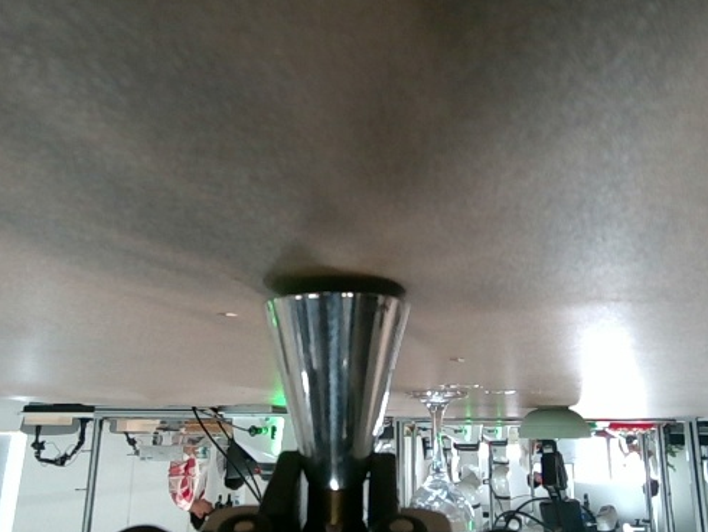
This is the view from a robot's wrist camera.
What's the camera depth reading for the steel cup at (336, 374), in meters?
0.135m
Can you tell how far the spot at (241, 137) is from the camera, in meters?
0.073m
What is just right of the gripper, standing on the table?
It is a clear stemmed glass, seen upside down.
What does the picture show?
An upside-down view of a gripper holding a shiny metal jigger at a grey tabletop, with a stemmed glass, a pale green bowl and a cluttered workspace behind.
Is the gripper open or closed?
Closed around an object
